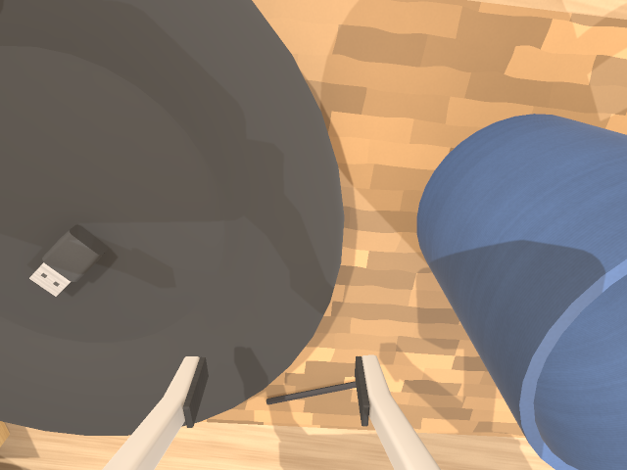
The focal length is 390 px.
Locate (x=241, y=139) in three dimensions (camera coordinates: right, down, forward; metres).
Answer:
(-0.024, -0.032, 0.131)

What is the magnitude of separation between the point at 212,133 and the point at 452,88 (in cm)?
8.4

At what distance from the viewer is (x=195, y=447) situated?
21.6cm

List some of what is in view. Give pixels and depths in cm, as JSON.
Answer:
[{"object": "plate", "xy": [170, 204], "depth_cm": 14.8}, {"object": "plug", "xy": [69, 259], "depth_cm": 14.8}]

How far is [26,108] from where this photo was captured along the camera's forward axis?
0.431ft

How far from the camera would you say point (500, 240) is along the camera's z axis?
98mm

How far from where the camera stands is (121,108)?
0.132 metres

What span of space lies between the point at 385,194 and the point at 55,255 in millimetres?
128

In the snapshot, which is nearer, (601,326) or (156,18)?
(156,18)

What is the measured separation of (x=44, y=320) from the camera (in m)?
0.170

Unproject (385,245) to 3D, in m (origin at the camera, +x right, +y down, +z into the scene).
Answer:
(0.030, 0.004, 0.162)

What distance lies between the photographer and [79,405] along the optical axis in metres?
0.180

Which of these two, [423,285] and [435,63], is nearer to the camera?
[435,63]

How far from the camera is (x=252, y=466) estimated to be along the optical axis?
224 mm

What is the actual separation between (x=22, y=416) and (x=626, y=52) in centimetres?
28.3

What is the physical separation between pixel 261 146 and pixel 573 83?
0.110 m

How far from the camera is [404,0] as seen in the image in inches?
4.87

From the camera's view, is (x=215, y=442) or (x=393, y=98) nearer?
(x=393, y=98)
